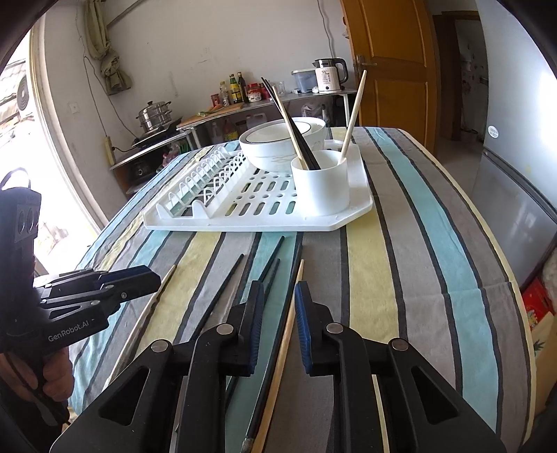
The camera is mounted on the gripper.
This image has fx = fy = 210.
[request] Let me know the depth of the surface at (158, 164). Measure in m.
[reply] 1.406 m.
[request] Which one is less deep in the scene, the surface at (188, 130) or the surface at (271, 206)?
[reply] The surface at (271, 206).
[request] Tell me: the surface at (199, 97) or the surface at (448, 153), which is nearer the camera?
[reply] The surface at (199, 97).
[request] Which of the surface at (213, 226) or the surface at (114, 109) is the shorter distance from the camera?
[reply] The surface at (213, 226).
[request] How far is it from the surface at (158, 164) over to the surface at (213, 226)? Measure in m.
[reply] 1.488 m.
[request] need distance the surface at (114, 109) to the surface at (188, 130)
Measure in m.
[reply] 0.873 m.
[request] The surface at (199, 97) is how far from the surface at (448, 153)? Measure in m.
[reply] 2.671 m.
